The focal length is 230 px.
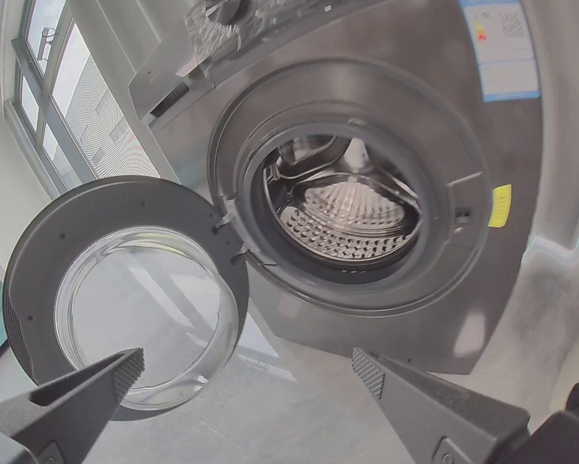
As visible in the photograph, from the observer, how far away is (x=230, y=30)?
8.24 inches

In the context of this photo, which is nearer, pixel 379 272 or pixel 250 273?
pixel 379 272

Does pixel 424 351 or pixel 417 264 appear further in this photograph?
pixel 424 351

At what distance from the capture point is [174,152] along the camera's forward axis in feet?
1.289

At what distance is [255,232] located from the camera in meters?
0.448

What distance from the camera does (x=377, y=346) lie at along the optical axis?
0.496m

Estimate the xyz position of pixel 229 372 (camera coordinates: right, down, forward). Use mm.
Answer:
(-187, 477, 670)

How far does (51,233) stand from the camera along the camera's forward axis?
0.644 ft

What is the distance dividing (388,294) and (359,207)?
0.297 meters

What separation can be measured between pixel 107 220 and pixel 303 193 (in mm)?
548

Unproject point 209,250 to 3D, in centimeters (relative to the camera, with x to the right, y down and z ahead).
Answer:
(-14.6, 3.4, 39.5)

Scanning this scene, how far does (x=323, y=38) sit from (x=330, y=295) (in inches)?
17.42

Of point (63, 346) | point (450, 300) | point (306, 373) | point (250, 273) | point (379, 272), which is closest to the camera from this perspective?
point (63, 346)

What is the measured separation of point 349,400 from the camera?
503 mm

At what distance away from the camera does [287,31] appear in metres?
0.200

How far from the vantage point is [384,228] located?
0.608m

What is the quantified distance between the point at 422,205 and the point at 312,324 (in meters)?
0.407

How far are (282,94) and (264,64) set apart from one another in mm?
43

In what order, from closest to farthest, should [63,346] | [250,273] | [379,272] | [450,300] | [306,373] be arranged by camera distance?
[63,346] < [450,300] < [379,272] < [250,273] < [306,373]

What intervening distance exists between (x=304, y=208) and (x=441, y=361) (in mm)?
540

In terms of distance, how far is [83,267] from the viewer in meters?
0.229

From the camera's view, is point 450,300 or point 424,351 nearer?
point 450,300

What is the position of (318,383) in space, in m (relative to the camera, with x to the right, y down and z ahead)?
(0.096, 0.421, 0.568)
